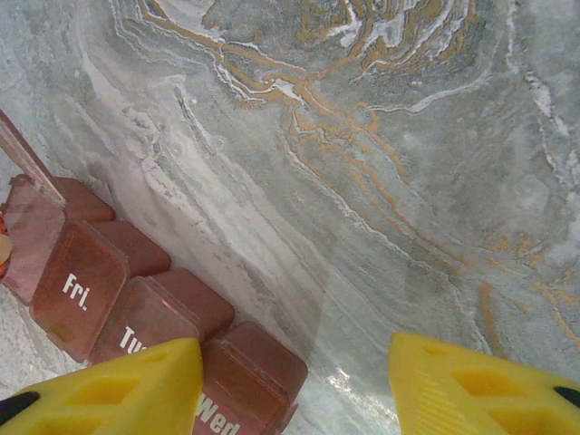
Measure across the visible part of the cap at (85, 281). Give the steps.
Physical span ≈ 4.2 cm
Opposite edges: (43, 327), (135, 227)
Span in the image = √((135 − 43)² + (327 − 227)²) = 136 px
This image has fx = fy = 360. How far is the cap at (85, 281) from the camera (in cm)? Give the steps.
Depth = focal length × physical span ÷ span in the image = 360 × 4.2 ÷ 136 = 11.1 cm
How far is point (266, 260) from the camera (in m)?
0.111
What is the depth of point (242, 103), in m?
0.111
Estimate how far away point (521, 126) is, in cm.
8.7
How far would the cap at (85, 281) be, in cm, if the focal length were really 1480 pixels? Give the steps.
Depth = focal length × physical span ÷ span in the image = 1480 × 4.2 ÷ 136 = 45.7 cm
